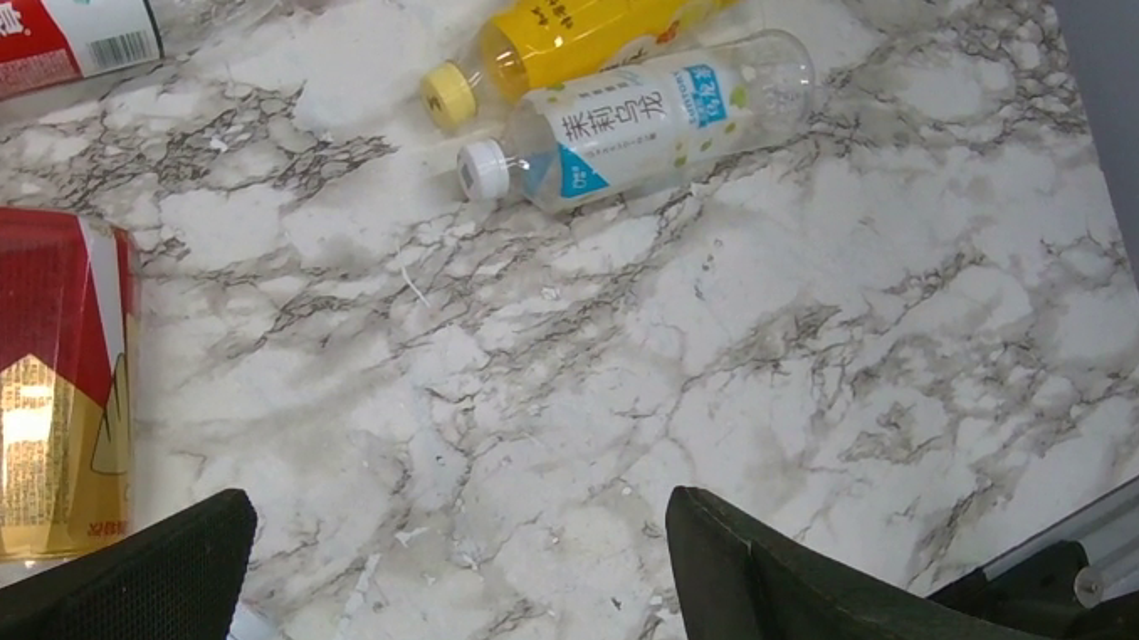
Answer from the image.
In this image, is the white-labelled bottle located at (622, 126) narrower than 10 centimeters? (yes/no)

yes

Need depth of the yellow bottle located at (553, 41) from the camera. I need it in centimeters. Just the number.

37.5

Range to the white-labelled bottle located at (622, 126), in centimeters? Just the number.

37.1

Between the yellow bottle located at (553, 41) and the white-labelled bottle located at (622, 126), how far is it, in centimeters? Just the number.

5.8

